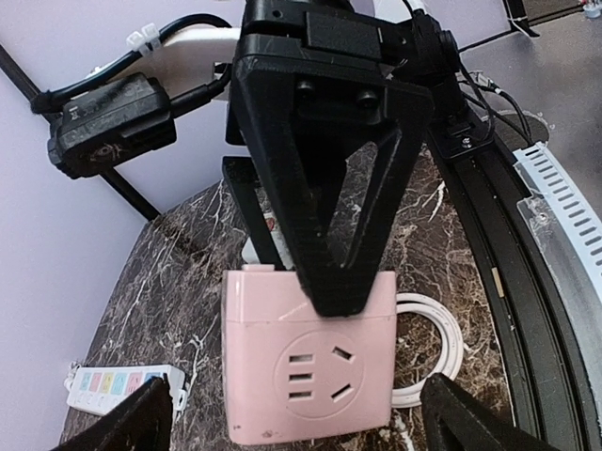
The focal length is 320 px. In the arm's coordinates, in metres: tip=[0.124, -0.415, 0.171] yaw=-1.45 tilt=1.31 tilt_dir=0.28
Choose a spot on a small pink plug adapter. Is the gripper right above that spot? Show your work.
Small pink plug adapter: at (308, 376)
Going straight down, the gripper lands at: (301, 397)
Gap right in the picture ≈ 0.003 m
Gap up in the picture ≈ 0.007 m
Picture right, in the arm's axes = (cos(yaw), sin(yaw)) = (cos(-1.45), sin(-1.45)) = (0.121, -0.993)
Picture up, in the arm's axes = (-sin(yaw), cos(yaw)) = (0.993, 0.121)
Move = gap right · picture right + gap up · picture up = 0.003 · (0.121, -0.993) + 0.007 · (0.993, 0.121) = (0.007, -0.002) m
Goal = tip + move = (0.124, -0.415) + (0.007, -0.002) = (0.131, -0.417) m
Length of the move = √(0.007² + (-0.002)²) = 0.007 m
Lined up (within 0.02 m)? 0.007 < 0.02, so yes
